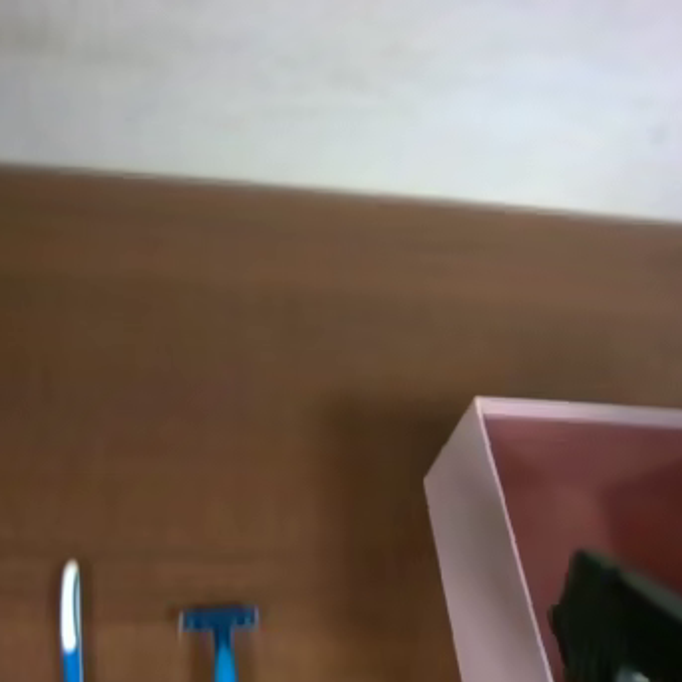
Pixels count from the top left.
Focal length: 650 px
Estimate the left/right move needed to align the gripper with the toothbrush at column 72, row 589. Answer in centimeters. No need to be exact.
left by 10 centimeters
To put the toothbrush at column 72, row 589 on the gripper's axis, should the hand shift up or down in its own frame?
down
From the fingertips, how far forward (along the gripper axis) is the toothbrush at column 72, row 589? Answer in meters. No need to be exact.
0.19 meters
